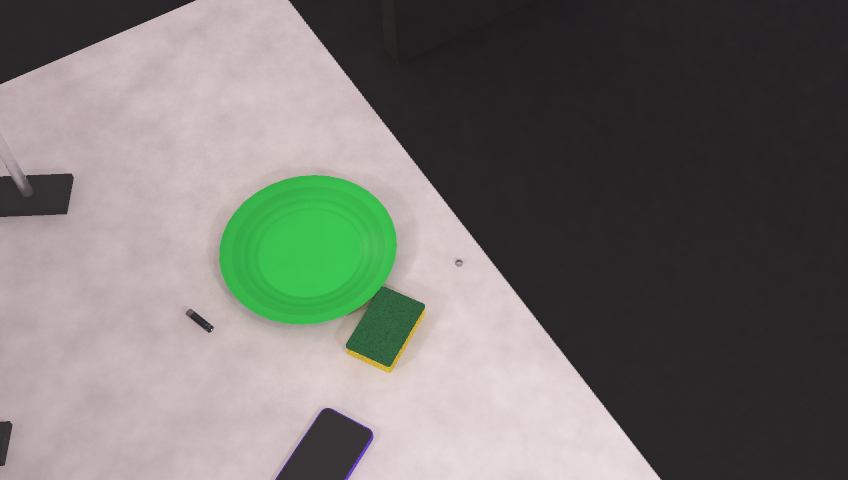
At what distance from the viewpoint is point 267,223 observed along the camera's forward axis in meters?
1.54

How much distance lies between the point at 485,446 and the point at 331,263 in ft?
1.12

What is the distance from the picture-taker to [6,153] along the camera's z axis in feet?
4.87

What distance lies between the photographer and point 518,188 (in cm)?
250.2

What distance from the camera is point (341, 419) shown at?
1368mm

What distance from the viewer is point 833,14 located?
2.78 metres

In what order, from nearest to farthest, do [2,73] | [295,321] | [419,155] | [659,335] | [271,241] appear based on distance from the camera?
[295,321] → [271,241] → [659,335] → [419,155] → [2,73]

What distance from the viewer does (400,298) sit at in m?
1.45

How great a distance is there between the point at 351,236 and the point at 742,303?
112.7 cm

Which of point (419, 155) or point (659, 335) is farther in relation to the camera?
point (419, 155)

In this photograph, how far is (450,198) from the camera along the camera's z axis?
2.49 meters

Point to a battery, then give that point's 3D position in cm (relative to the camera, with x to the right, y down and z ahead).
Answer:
(200, 320), at (-30.1, 10.9, 145.0)

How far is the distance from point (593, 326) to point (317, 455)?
1079mm

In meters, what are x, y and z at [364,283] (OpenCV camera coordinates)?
(-0.081, 0.060, 1.472)

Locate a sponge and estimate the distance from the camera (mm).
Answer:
(385, 329), 1419 mm

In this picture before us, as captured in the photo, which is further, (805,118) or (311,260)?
(805,118)

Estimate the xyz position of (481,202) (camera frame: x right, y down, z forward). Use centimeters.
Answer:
(13.3, -8.7, 248.3)

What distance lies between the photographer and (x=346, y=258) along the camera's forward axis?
4.941ft

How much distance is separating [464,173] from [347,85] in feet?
2.87
